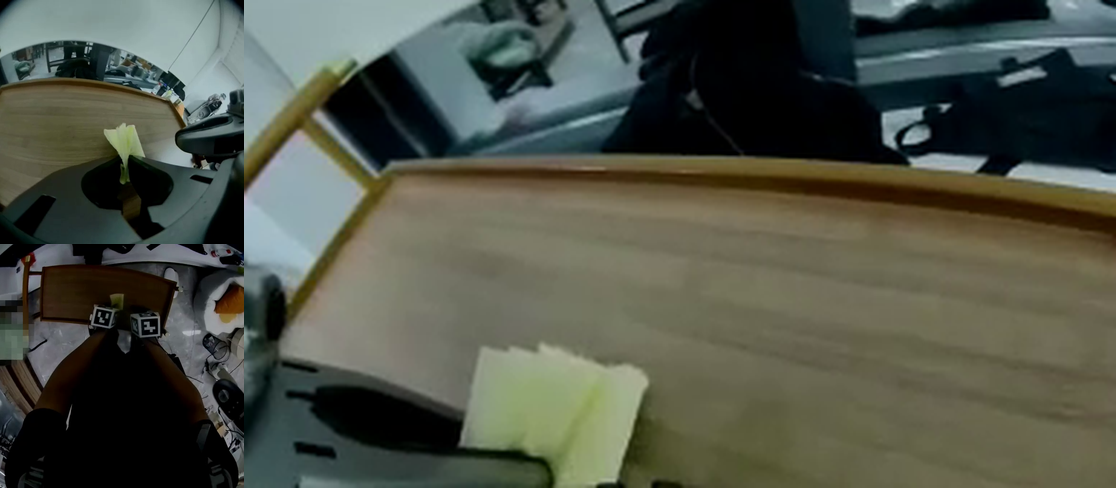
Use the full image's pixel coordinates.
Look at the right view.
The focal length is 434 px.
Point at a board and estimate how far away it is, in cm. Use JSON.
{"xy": [936, 354], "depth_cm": 14.0}
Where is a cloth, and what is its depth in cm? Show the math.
Location: (554, 408)
Edges: (469, 394), (632, 437)
Apparent size = √((632 - 469)² + (437 - 394)²) = 169 px
Physical size ≈ 6.6 cm
Depth = focal length × physical size / apparent size = 434 × 6.6 / 169 = 16.9 cm
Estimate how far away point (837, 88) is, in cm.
54.6
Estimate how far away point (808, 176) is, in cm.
19.6
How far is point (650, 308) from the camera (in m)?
0.207
